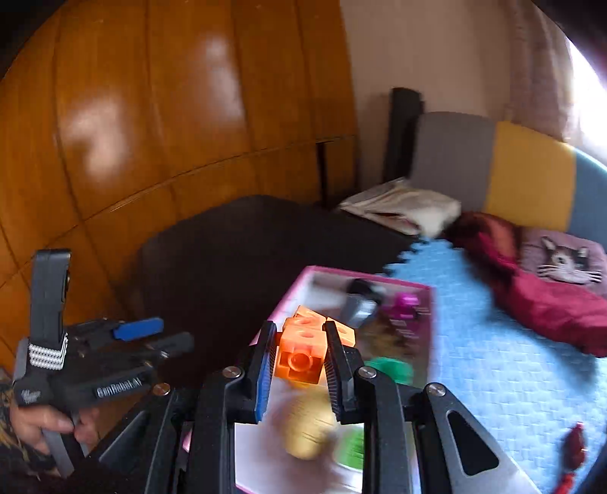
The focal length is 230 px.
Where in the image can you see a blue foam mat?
(493, 342)

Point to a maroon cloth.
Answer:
(550, 304)

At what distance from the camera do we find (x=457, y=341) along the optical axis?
0.23m

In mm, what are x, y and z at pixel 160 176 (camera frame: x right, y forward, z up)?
(-517, 718, 334)

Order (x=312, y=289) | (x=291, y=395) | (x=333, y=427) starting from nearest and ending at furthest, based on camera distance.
(x=333, y=427)
(x=291, y=395)
(x=312, y=289)

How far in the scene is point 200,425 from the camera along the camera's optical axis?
0.170 ft

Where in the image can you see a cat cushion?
(569,258)

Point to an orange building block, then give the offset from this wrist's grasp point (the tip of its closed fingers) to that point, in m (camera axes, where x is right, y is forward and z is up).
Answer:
(304,352), offset (0.001, -0.029, -0.003)

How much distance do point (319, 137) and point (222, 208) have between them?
0.70m

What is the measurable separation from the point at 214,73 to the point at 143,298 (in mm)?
880

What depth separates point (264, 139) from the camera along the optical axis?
3.102 ft

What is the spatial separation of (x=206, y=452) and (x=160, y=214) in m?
0.92

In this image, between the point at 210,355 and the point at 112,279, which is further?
the point at 112,279

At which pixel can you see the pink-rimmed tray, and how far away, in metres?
(288,296), 0.303 metres

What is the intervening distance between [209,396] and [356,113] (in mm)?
1603

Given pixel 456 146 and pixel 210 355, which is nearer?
pixel 210 355

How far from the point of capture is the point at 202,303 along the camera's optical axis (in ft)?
1.24

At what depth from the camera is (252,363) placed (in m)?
0.09

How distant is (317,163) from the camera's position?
1.20m

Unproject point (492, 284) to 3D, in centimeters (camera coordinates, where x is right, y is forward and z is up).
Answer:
(33.5, 29.8, -3.4)

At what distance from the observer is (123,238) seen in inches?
27.56

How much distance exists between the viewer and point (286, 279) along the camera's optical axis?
407 millimetres
